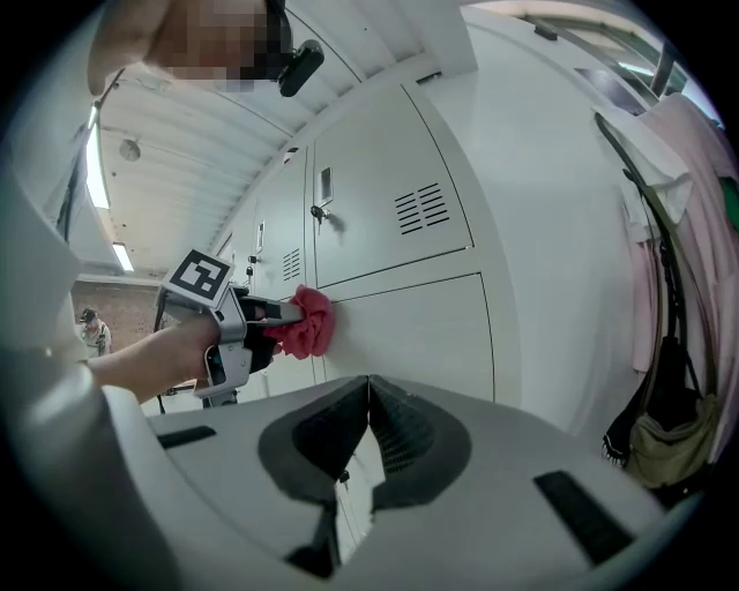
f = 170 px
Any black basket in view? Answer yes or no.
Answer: no
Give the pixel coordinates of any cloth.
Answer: <310, 322>
